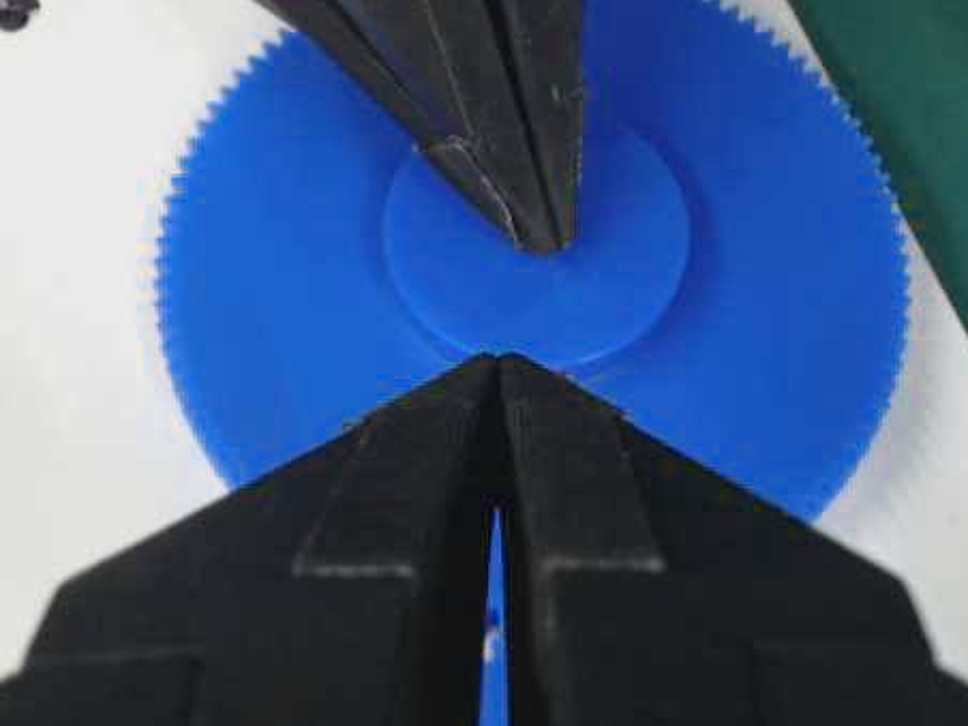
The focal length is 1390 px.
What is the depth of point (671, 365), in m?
0.286
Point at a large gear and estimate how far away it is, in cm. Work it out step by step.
Location: (748, 298)
Endpoints: (168, 205), (904, 249)
Apparent span = sqrt((904 - 168)**2 + (249 - 205)**2) = 737 px
Real span ~ 15.5 cm
Depth = focal length * real span / apparent span = 1390 * 15.5 / 737 = 29.2 cm
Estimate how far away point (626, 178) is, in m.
0.296
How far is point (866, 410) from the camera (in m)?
0.279
